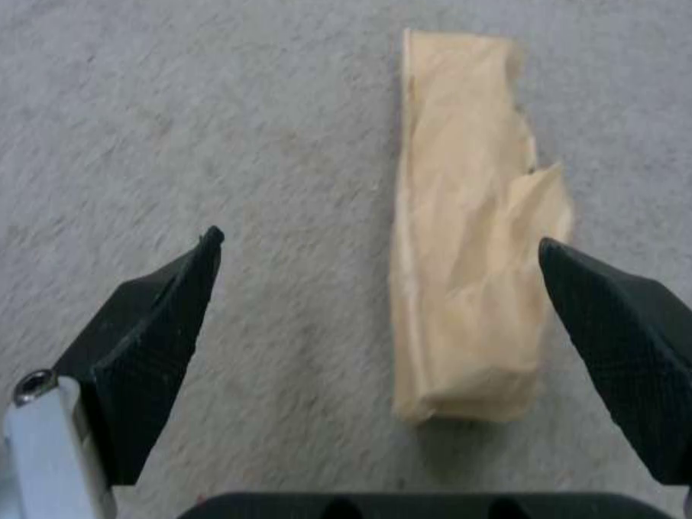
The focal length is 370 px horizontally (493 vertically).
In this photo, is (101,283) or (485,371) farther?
(101,283)

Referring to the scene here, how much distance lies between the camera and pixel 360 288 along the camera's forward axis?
0.187m

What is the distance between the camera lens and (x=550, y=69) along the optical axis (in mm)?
241

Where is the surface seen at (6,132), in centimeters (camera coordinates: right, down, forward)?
(-18.6, -5.2, 20.6)

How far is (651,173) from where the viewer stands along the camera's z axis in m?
0.223

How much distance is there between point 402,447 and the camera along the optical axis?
158 mm

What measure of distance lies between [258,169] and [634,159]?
22.9 cm

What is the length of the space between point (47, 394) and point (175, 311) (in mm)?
31

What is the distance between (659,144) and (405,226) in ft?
0.658

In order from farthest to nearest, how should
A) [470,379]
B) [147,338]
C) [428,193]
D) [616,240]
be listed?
1. [616,240]
2. [428,193]
3. [470,379]
4. [147,338]

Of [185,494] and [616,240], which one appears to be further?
[616,240]

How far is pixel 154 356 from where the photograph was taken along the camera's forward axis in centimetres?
8.6

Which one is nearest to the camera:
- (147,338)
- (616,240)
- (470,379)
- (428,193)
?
(147,338)

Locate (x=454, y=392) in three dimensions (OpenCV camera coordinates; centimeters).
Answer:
(3.5, 3.3, 12.1)

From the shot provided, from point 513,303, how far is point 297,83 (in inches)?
6.36

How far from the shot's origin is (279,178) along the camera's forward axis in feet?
0.690

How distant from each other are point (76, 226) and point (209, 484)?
122mm

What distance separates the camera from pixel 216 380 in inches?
6.34

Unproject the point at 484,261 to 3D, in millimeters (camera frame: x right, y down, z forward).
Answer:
(53, 1, 142)

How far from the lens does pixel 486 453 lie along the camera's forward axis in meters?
0.159

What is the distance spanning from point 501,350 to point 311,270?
96 mm

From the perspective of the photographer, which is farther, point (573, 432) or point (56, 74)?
point (56, 74)

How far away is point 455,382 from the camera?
4.74 inches
